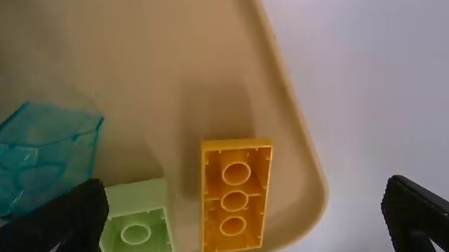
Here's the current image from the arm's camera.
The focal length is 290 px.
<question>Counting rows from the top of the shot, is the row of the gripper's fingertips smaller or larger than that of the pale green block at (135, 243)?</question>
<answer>Smaller.</answer>
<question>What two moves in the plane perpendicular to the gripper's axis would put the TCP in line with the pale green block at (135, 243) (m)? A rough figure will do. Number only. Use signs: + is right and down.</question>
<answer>(-0.05, 0.05)</answer>
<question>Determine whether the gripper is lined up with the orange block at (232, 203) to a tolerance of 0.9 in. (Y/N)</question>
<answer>N.</answer>
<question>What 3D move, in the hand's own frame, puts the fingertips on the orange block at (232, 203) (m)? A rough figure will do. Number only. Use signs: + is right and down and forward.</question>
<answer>(-0.01, 0.04, 0.03)</answer>
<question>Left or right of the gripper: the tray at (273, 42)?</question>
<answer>right</answer>
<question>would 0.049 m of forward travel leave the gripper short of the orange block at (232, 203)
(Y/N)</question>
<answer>N.</answer>
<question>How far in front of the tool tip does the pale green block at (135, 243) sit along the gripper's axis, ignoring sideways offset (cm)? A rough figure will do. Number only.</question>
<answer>2</answer>
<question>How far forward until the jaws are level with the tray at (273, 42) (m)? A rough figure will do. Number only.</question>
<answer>0.06</answer>
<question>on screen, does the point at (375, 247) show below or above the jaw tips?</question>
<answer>Below.</answer>
